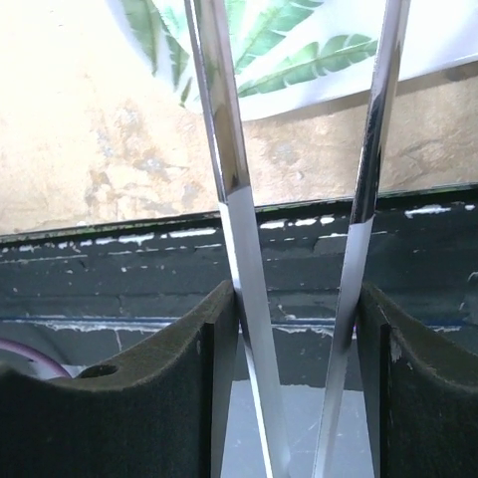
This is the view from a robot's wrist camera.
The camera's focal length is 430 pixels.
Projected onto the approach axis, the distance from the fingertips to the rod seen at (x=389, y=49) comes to 4 centimetres.
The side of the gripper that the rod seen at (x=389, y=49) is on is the right.
